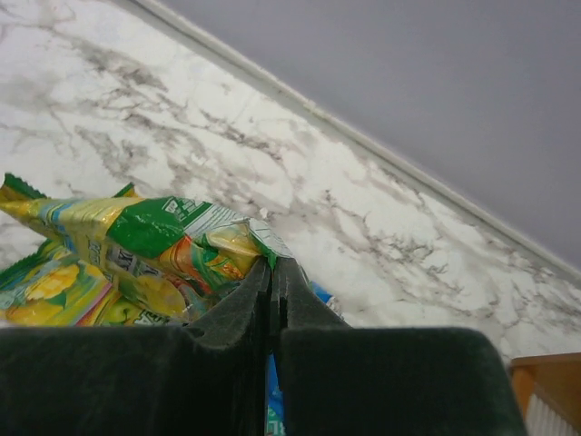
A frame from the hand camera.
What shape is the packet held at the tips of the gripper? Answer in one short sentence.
It is long and crumpled, and pinched together at the gripper.

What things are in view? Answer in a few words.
Colorful packets, black gripper, marbled surface, grey panel, brown object

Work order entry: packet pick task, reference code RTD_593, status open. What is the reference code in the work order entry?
The reference code is RTD_593.

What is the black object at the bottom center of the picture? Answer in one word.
Gripper

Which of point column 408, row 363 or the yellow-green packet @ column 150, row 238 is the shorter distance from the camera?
Point column 408, row 363.

